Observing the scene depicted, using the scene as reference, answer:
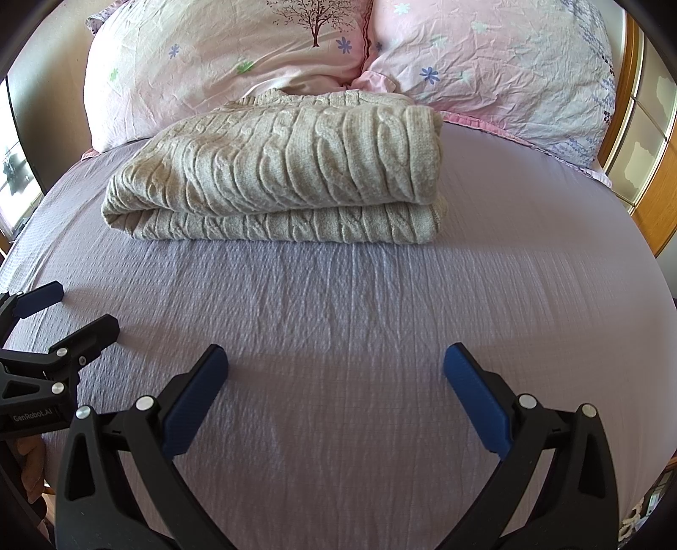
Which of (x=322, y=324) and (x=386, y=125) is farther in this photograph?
(x=322, y=324)

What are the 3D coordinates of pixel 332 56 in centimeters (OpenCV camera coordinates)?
(-1.0, -28.7, 24.6)

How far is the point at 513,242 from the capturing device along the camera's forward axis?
0.154m

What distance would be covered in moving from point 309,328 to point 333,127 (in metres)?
0.089

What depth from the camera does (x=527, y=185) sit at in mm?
207

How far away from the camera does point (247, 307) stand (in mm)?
124

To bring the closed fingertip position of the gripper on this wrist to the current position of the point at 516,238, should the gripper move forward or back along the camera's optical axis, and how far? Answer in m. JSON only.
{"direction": "forward", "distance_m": 0.028}

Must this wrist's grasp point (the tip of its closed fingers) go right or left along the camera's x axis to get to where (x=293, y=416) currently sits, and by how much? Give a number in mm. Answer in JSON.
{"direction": "left", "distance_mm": 20}

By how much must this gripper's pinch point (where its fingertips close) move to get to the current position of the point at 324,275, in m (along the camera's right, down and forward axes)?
(-0.009, -0.038, 0.007)

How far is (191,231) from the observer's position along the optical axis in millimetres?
147

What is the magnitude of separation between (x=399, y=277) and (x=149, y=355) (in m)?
0.139

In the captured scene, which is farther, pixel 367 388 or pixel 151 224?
pixel 151 224

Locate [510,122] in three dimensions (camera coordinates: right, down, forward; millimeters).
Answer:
(246, -225, 265)

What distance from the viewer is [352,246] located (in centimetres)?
14.8

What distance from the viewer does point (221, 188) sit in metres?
0.112

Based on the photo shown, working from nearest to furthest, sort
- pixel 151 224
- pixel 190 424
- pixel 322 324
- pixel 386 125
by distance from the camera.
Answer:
pixel 190 424
pixel 386 125
pixel 322 324
pixel 151 224

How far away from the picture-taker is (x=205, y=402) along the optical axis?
0.078 m

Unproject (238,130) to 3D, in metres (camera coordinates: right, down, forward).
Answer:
(-0.058, -0.085, 0.124)

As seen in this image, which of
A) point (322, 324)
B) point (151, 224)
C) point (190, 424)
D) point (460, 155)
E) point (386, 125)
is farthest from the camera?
point (460, 155)

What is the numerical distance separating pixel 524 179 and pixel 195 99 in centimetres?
41.8

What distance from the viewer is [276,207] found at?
0.127 m

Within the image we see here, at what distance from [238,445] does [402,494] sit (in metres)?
0.068

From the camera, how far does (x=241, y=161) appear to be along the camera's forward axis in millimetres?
105

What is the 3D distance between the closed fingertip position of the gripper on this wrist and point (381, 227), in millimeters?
67

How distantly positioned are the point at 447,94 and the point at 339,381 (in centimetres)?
35.2

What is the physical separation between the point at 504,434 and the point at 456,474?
0.139 ft

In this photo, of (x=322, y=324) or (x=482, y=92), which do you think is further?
(x=482, y=92)
